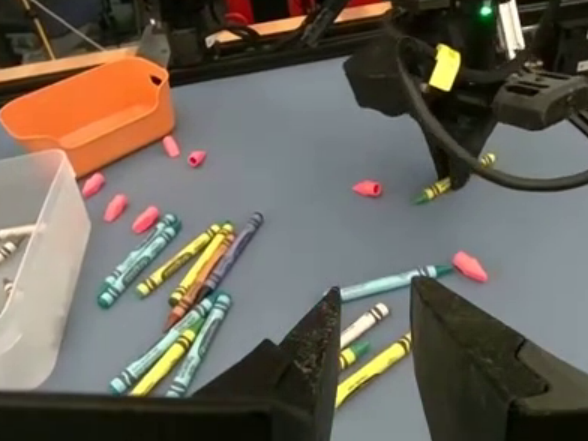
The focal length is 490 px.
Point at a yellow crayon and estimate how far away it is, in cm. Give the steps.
Location: (185, 255)
Endpoints: (139, 293), (219, 226)
Apparent span = √((219 − 139)² + (293 − 226)²) = 104 px
Physical span ≈ 7.8 cm
Depth = focal length × physical span / apparent span = 490 × 7.8 / 104 = 36.8 cm
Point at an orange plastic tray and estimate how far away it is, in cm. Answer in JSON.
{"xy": [98, 114], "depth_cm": 53.7}
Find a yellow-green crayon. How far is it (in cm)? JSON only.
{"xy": [161, 368], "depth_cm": 29.0}
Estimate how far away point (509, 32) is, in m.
0.552
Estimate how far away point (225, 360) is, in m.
0.295
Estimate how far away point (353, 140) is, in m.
0.463
